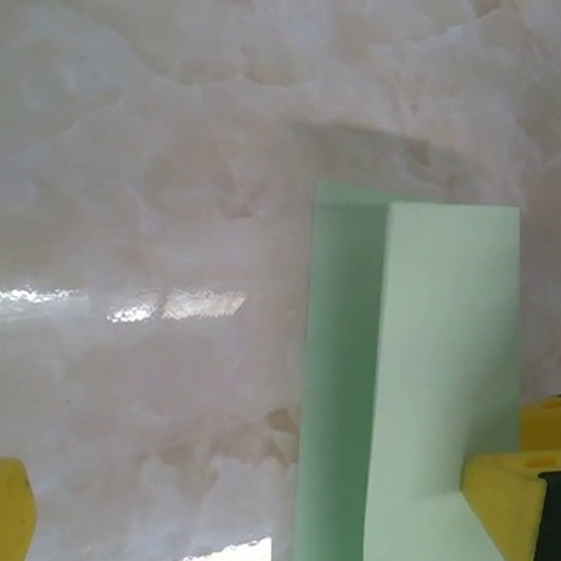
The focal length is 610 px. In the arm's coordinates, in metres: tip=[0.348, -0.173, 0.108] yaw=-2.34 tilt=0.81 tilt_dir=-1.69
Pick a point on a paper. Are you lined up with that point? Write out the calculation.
Paper: at (417, 281)
Going straight down, the gripper lands at: (98, 395)
Error right in the image ≈ 0.092 m
Error up in the image ≈ 0.031 m
Image right, in the arm's axes = (cos(yaw), sin(yaw)) = (cos(-2.34), sin(-2.34)) = (-0.696, -0.718)
Image up, in the arm's axes = (-sin(yaw), cos(yaw)) = (0.718, -0.696)
Move = error right * image right + error up * image up = 0.092 * (-0.696, -0.718) + 0.031 * (0.718, -0.696) = (-0.042, -0.088) m
Goal = tip + move = (0.348, -0.173) + (-0.042, -0.088) = (0.306, -0.261) m
Distance to move = sqrt((-0.042)^2 + (-0.088)^2) = 0.098 m
Lined up (within 0.02 m)? 0.098 >= 0.02, so no
